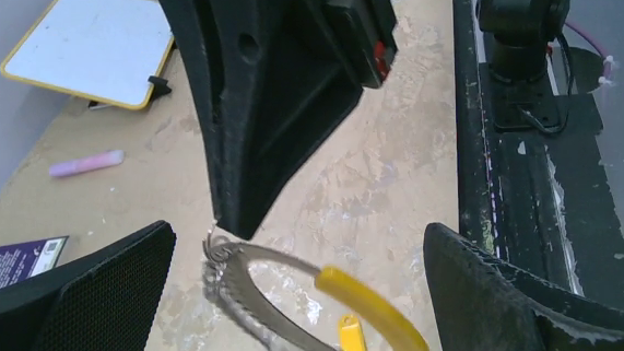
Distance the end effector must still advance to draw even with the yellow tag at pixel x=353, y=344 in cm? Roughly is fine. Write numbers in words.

six centimetres

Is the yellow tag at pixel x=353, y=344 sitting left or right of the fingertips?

right

